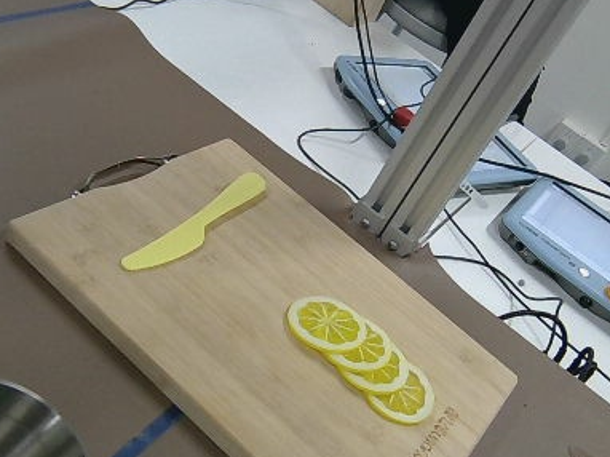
**I'm wondering how far the spot at pixel (570,245) is from the spot at pixel (487,2). [centimetres]**
51.9 cm

**Please report the distance between the lens and the spot at pixel (301,213). [centimetres]**
63.5 cm

**Tell me whether the spot at pixel (570,245) is closer to the camera than the spot at pixel (487,2).**
no

**camera distance: the spot at pixel (294,371) less than the spot at pixel (476,197)?**
yes

